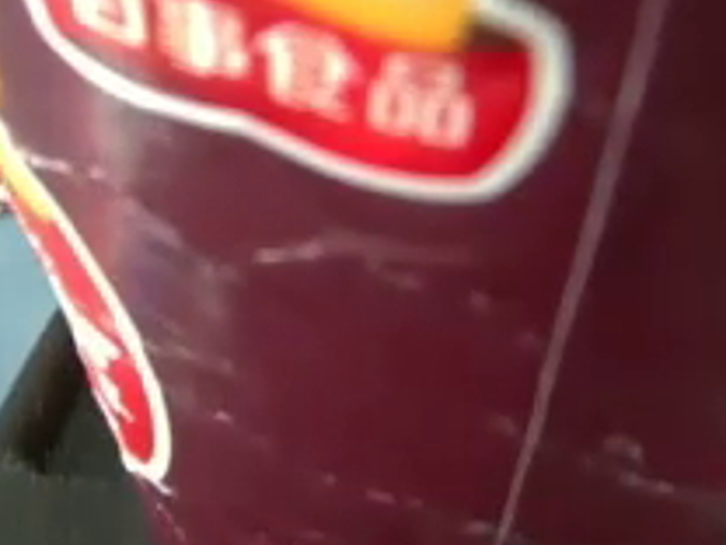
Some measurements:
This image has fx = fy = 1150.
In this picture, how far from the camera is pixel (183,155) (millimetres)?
45 millimetres.
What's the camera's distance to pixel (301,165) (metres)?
0.044 metres.
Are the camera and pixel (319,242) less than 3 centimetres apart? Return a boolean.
False
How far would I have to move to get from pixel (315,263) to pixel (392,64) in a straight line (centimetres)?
1.1 centimetres.
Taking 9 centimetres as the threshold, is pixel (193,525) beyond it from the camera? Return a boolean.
False
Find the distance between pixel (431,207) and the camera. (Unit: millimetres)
44 millimetres.
